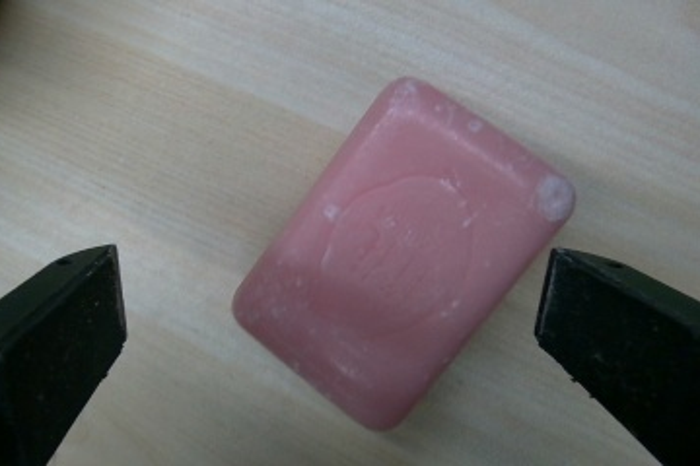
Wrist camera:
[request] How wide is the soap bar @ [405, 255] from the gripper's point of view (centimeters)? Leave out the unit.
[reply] 4.9
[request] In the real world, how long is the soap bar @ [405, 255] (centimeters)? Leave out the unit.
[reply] 7.5
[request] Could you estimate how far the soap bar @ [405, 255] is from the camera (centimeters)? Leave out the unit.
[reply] 9.8
